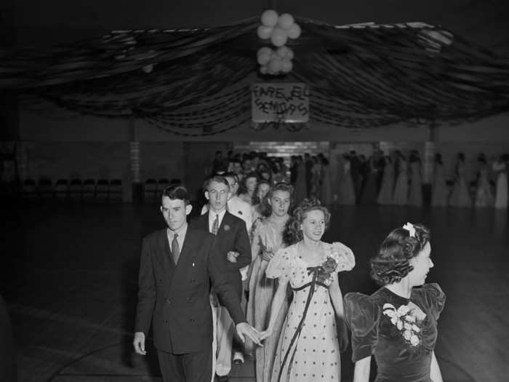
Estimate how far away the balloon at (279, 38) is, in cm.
712.3
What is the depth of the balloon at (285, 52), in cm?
864.8
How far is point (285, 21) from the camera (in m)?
6.97
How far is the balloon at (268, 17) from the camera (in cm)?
698.0
